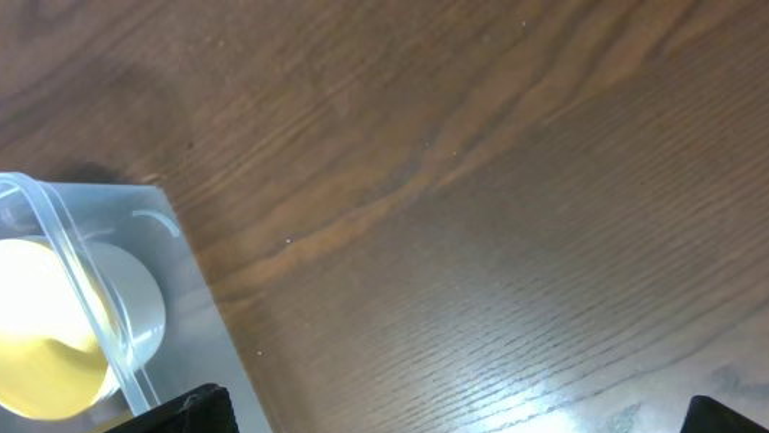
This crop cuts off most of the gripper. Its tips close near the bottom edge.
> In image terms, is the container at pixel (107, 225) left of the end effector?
yes
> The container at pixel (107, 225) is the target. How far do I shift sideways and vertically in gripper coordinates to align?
It's 20.4 centimetres left and 2.5 centimetres down in the gripper's frame.
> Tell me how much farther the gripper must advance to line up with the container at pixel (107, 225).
The container at pixel (107, 225): 18.3 centimetres.
